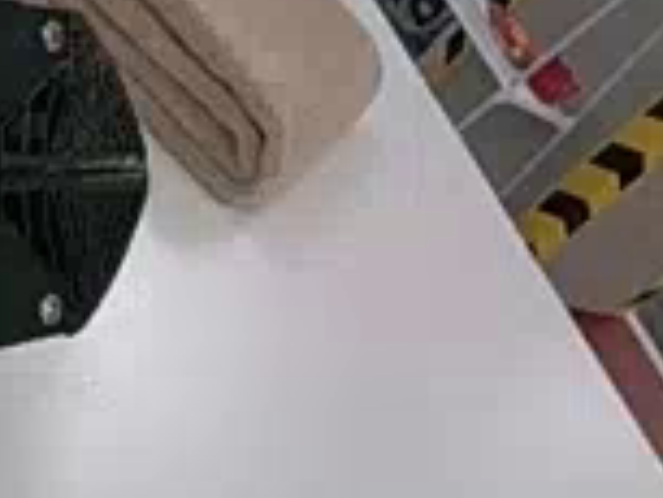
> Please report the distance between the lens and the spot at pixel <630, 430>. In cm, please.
Roughly 52.2 cm from the viewpoint.
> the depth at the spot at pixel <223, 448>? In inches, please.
The depth is 12.8 in.
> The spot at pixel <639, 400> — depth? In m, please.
About 2.771 m.
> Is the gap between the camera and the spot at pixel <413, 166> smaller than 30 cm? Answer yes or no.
no
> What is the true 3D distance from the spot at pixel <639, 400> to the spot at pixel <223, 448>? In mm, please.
Roughly 2655 mm in a straight line.
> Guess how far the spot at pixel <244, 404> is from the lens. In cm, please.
It's about 34.7 cm away.
